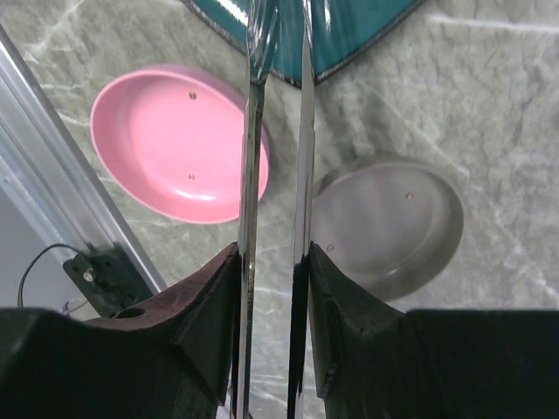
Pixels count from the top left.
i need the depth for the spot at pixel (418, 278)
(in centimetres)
24.5 cm
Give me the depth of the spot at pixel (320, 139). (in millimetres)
223 mm
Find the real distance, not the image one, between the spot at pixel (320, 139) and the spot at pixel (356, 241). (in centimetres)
7.9 cm
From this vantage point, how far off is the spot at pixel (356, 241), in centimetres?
24.9 cm
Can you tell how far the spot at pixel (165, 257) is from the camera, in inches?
12.1 in
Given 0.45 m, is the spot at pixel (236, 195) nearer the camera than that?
yes
